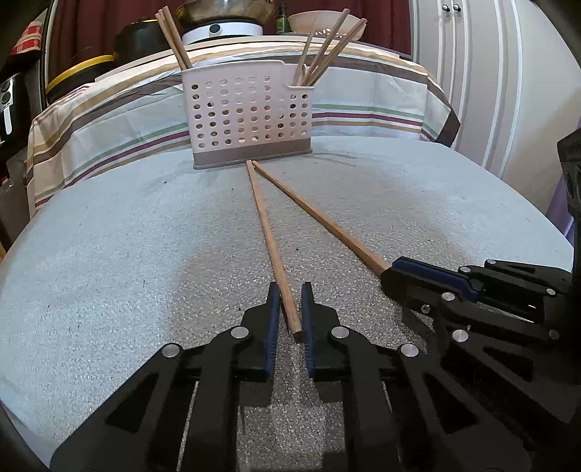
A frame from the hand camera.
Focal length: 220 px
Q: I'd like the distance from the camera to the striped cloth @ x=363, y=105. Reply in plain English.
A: 47.7 centimeters from the camera.
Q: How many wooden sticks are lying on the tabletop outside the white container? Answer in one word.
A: Two
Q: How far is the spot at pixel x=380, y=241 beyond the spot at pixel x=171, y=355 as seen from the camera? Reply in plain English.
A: My estimate is 10.9 centimeters.
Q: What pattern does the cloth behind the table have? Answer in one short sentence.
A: The cloth has a striped pattern.
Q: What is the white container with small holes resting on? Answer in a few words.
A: The grey speckled tabletop
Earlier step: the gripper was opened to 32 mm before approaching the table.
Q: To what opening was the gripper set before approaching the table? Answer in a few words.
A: 32 mm
